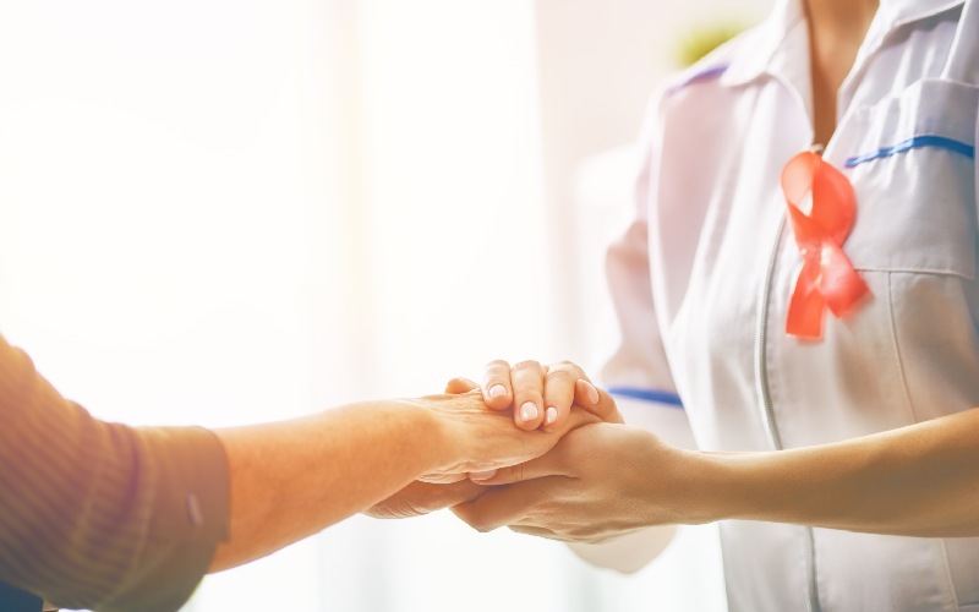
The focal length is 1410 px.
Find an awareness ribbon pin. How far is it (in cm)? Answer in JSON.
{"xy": [821, 244], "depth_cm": 86.1}
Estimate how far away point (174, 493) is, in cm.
62.6
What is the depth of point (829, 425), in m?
0.871
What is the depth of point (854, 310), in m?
0.843
